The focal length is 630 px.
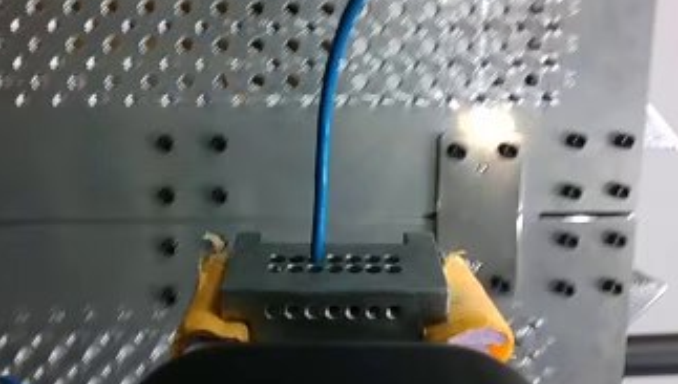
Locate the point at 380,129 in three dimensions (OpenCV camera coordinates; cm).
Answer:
(2.5, -3.7, 37.2)

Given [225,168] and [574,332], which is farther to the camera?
[574,332]

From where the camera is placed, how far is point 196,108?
1.182 ft

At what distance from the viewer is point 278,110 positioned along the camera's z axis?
36.5 cm

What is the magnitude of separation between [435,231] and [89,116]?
213 millimetres

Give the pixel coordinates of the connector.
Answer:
(334, 271)

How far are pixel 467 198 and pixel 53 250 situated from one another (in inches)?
9.65

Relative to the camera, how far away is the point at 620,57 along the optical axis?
14.82 inches

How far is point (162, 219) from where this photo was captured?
369 mm

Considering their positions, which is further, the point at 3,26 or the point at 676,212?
the point at 676,212

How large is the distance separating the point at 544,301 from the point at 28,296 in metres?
0.31

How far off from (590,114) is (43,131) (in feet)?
1.04

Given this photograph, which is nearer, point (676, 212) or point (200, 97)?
point (200, 97)

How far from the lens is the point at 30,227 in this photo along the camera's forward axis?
14.30 inches

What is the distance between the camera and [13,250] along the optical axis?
36.5 cm

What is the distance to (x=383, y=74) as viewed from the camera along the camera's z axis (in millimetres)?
367

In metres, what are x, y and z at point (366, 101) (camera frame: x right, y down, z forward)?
(0.016, -0.053, 0.368)

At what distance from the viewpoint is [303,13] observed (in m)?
0.36
